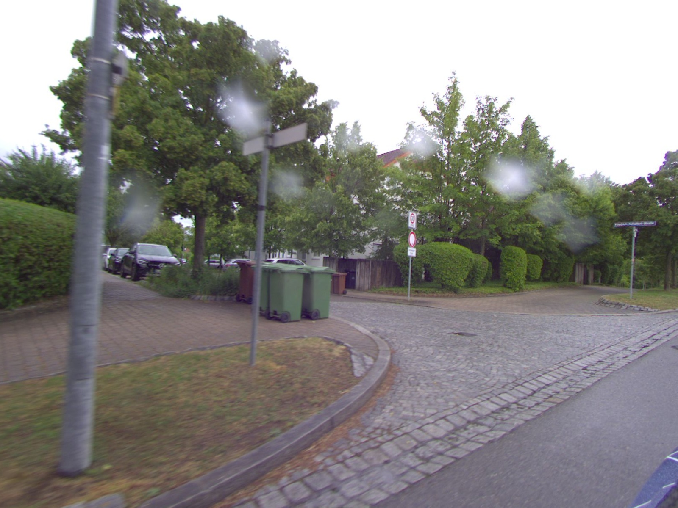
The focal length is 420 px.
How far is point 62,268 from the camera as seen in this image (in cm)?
871

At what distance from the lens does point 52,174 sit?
2430cm

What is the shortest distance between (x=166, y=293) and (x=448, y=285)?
480 inches

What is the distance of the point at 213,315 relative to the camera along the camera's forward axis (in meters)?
8.56

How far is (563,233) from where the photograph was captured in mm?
21910

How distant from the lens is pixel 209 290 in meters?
11.3

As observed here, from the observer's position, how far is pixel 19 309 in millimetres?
7814

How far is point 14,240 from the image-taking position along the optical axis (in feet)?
24.3

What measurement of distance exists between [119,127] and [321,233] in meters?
20.6

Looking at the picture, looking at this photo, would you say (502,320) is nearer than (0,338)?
No

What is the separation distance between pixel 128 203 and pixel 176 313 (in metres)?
2.93

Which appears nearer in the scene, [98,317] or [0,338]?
[0,338]

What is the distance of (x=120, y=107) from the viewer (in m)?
2.62

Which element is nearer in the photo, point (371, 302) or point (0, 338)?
point (0, 338)

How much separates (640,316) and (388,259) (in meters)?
14.8

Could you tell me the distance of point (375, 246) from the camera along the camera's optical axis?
31.6m

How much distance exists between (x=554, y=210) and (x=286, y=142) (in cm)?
2187

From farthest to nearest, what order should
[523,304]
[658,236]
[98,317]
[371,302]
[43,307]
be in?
[658,236] > [523,304] > [371,302] > [43,307] > [98,317]

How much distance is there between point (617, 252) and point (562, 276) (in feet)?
35.8

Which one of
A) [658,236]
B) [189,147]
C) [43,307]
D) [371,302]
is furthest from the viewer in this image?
[658,236]

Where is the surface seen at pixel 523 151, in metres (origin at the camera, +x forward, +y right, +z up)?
(24.58, 10.86, 5.83)

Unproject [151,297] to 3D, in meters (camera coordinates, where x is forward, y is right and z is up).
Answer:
(10.70, -4.74, -1.06)

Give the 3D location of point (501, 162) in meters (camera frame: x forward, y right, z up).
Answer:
(19.78, 7.67, 4.17)
